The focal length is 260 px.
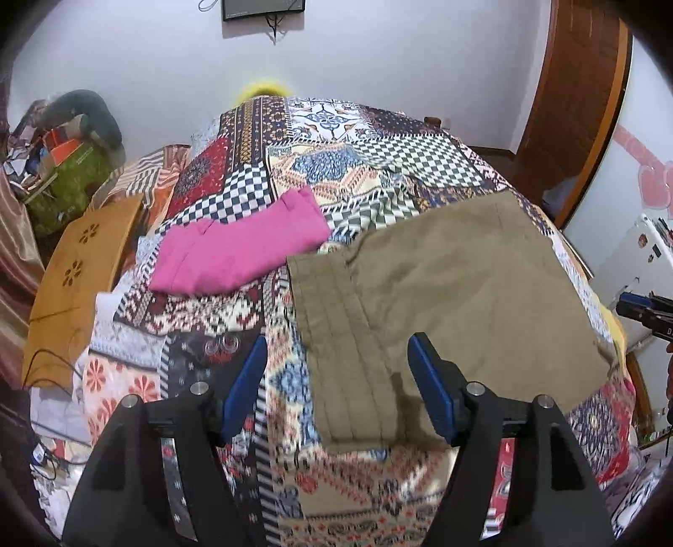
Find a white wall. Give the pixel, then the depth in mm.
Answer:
[379,51], 1056 mm

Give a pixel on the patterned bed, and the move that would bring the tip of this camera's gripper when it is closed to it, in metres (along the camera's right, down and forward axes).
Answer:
(202, 328), offset (-0.146, 0.028, 0.118)

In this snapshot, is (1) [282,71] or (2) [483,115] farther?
(2) [483,115]

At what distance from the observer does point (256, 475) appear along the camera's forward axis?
13.3 cm

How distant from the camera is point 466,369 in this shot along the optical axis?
16.5cm

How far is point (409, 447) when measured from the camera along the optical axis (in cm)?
13.9

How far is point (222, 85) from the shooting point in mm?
997

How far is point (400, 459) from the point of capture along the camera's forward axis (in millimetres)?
135

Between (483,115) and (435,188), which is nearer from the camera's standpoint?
(435,188)

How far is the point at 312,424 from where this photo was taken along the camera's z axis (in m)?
0.165

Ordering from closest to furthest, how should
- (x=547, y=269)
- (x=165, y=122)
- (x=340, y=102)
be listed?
(x=547, y=269), (x=340, y=102), (x=165, y=122)

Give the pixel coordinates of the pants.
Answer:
[442,303]

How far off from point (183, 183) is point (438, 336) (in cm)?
56.7

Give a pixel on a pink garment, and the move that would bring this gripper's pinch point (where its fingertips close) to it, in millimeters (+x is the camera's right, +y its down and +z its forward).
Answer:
(240, 248), offset (-128, -64, 194)

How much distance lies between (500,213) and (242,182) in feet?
1.414

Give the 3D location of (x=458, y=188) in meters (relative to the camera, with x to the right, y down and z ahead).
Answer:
(0.236, -0.161, 0.447)

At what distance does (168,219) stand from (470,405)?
0.548 metres

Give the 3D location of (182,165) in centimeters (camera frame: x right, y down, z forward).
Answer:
(-50.4, -34.3, 68.0)

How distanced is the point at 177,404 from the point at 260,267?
0.241 metres

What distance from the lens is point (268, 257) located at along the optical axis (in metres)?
0.300

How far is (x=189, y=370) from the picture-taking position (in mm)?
223
